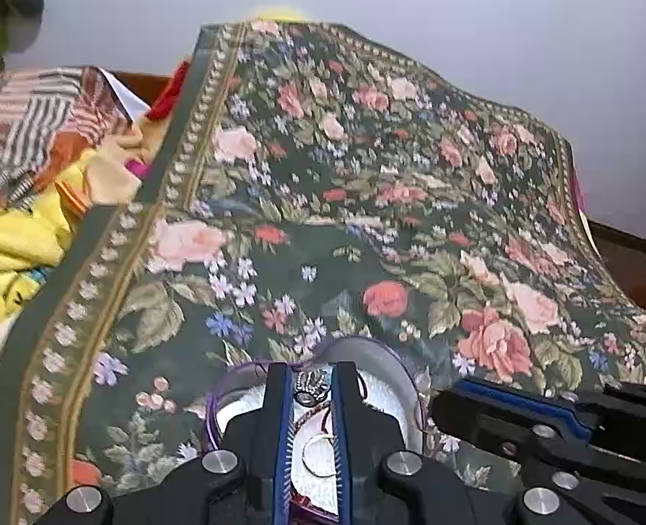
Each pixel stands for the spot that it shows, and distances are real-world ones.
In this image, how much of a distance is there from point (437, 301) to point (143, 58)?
4.638ft

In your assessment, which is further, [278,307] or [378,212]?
[378,212]

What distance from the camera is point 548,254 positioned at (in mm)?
610

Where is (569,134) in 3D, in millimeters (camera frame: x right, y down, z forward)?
(997, -516, 1542)

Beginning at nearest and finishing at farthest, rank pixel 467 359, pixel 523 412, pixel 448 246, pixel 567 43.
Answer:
pixel 523 412 < pixel 467 359 < pixel 448 246 < pixel 567 43

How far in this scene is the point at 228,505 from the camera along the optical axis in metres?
0.071

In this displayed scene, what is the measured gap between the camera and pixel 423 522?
0.063 metres

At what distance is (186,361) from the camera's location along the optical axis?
209 millimetres

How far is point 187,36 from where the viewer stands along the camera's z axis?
1260 millimetres

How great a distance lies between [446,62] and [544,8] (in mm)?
426

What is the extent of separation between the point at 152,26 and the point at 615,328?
1.464 meters

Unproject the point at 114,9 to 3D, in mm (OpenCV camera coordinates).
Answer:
(-674, -827, 1158)

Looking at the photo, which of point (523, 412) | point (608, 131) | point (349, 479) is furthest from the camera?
point (608, 131)

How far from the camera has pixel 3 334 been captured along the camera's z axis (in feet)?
0.640

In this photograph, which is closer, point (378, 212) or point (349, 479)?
point (349, 479)

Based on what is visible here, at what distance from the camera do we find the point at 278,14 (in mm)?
1242

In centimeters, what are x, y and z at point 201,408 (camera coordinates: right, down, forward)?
(-5.7, 6.8, 19.5)

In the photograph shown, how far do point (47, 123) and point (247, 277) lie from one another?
70.3cm

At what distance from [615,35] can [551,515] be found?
1.828m

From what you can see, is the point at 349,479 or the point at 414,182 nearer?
the point at 349,479

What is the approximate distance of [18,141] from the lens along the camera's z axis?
643mm

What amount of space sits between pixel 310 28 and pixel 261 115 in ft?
0.868

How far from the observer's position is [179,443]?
17.7 cm
